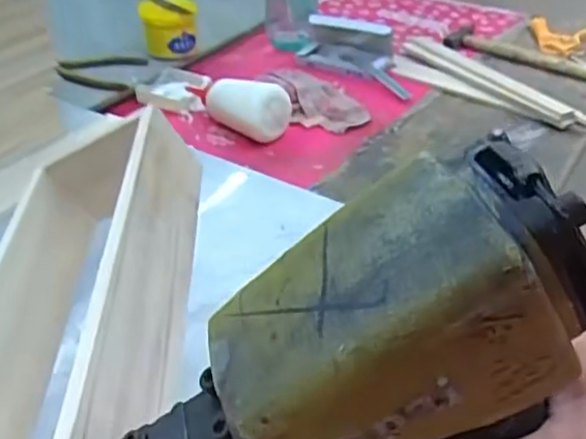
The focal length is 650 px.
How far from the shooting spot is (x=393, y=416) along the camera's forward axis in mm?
167

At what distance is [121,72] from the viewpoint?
884 millimetres

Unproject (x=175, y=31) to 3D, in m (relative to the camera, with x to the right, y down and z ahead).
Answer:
(-0.166, -0.264, 0.924)

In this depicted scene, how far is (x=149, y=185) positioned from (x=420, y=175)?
0.22 meters

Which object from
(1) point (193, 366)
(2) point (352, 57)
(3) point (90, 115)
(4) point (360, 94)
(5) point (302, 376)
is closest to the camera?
(5) point (302, 376)

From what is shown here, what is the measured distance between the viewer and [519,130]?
0.79m

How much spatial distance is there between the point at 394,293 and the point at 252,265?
40.7 centimetres

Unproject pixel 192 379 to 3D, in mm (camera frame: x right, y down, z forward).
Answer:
(-74, 117, 472)

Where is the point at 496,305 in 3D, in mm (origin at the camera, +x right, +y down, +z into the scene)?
(47, 20, 153)

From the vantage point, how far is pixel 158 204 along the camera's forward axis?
14.52 inches

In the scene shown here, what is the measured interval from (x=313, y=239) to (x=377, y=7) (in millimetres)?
1089

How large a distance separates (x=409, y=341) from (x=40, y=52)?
618mm

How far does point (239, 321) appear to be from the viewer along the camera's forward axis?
187 millimetres

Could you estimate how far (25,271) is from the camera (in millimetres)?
398

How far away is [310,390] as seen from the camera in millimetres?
160

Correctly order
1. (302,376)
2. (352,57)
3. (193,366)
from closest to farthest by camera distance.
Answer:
(302,376)
(193,366)
(352,57)

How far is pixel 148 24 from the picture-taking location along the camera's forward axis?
0.92 meters

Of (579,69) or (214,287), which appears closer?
(214,287)

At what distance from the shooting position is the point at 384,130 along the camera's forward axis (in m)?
0.80

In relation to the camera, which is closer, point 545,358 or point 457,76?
point 545,358

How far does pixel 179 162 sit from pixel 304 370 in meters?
0.28

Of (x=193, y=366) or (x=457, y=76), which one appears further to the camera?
(x=457, y=76)

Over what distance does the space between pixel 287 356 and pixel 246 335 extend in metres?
0.02
